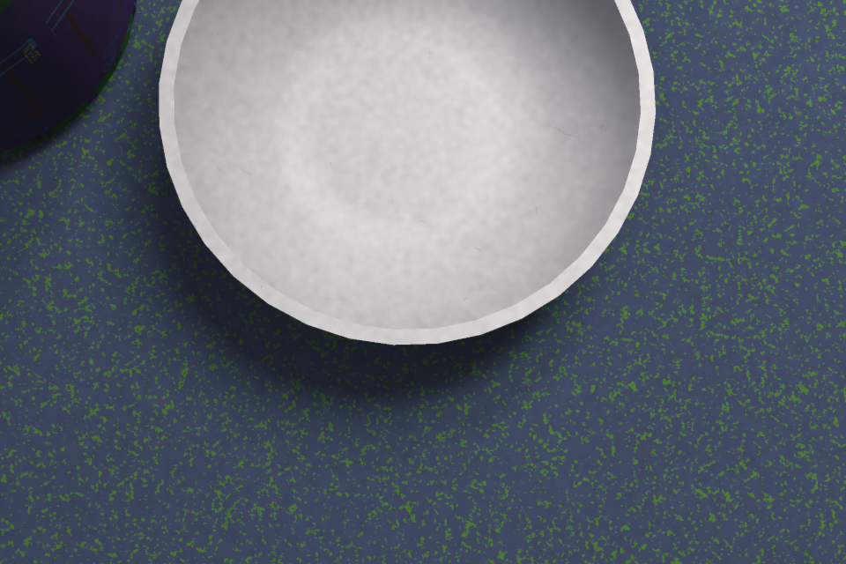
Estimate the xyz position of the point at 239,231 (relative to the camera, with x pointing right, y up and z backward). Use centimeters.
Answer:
(-3.7, 1.0, -29.6)

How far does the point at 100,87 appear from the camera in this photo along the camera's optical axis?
0.313 meters

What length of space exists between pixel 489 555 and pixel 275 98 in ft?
0.354

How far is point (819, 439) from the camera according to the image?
0.312 meters

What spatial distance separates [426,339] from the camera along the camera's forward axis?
0.933 feet

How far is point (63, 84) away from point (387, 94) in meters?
0.069

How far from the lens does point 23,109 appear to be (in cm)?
29.1

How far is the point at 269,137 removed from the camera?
1.028 ft

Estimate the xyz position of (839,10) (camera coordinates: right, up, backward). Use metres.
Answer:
(0.093, 0.061, -0.327)

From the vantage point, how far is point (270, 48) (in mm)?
313

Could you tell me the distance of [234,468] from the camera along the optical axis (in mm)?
308

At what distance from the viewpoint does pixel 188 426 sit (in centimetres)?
31.0

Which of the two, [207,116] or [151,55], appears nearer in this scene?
[207,116]

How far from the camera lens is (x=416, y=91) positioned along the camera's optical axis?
0.318 m

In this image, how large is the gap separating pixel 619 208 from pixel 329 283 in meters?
0.061

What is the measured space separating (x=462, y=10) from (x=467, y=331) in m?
0.077

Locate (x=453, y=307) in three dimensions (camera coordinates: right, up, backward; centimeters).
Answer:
(0.6, -0.5, -29.5)

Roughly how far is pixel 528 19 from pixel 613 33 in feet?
0.076

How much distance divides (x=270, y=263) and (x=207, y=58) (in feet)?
0.147
